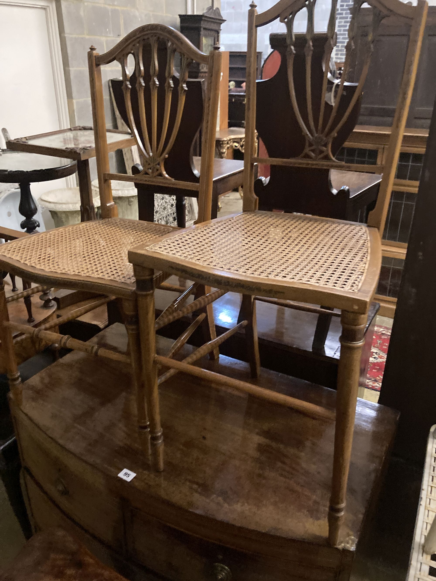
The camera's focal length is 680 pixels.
Question: Measure the straight-line distance from the turned chair leg located at <344, 415> to the cane seat located at <276, 257>. (Unit: m) Tell me briefly.
Answer: approx 0.31 metres

Question: Between the cane seat located at <276, 257> and the dark wood dining chair located at <293, 144>, what's closest to the camera? Tell me briefly.
Answer: The cane seat is in front.

Question: Is the dark wood dining chair located at <293, 144> bigger than the turned chair leg located at <344, 415>, or the other way around? Tell me briefly.
Answer: The dark wood dining chair is bigger.

Question: What is the true length of the cane seat located at <276, 257>, not its size in pixels (m)? Tell me briefly.
Answer: Around 0.45 metres long.

